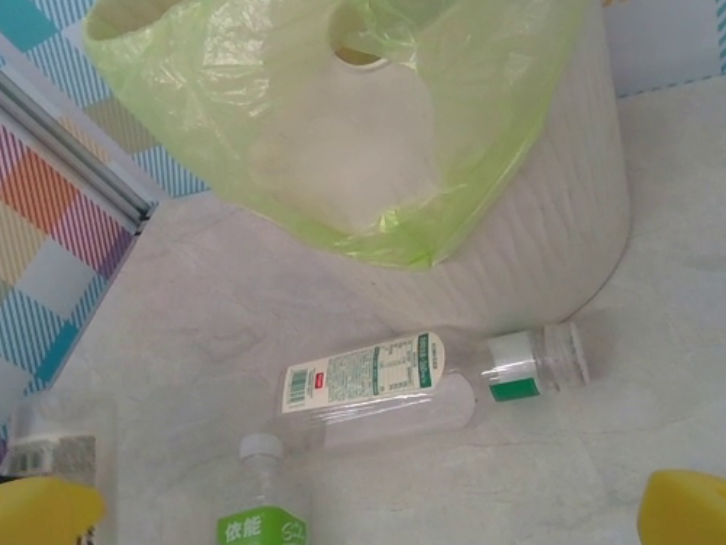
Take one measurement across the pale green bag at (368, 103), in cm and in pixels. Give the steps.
Actual size ≈ 19.1 cm
Opposite edges: (124, 103), (549, 103)
Apparent size = 549 - 124 = 425 px
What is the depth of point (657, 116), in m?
0.456
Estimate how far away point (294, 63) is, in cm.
21.6
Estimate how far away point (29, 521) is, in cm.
8.2
